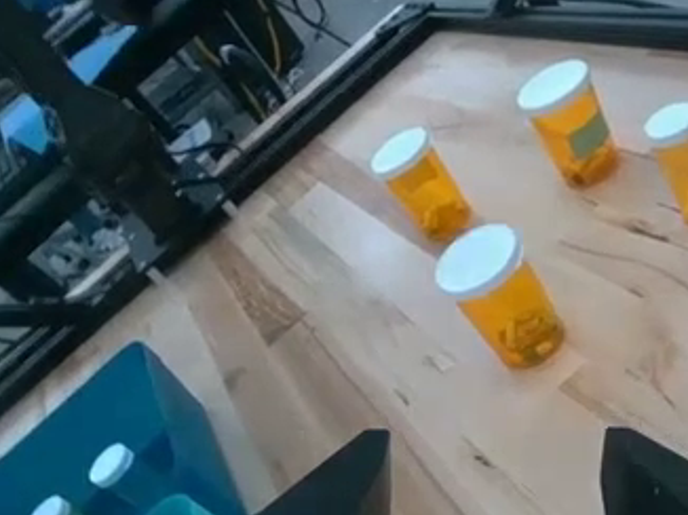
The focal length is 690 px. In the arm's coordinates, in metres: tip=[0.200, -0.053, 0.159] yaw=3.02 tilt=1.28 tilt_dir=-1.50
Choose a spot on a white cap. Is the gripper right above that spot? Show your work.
White cap: pixel (480, 260)
Where the gripper would land: below the picture
Offset right in the picture ≈ -0.043 m
Offset up in the picture ≈ 0.209 m
Picture right, in the arm's axes = (cos(yaw), sin(yaw)) = (cos(3.02), sin(3.02)) = (-0.993, 0.121)
Picture up, in the arm's axes = (-sin(yaw), cos(yaw)) = (-0.121, -0.993)
Move = offset right × picture right + offset up × picture up = -0.043 × (-0.993, 0.121) + 0.209 × (-0.121, -0.993) = (0.017, -0.213) m
New position = tip + move = (0.200, -0.053) + (0.017, -0.213) = (0.217, -0.266) m
Length of the move = √(0.017² + (-0.213)²) = 0.214 m
Lined up (within 0.02 m)? 0.214 ≥ 0.02, so no
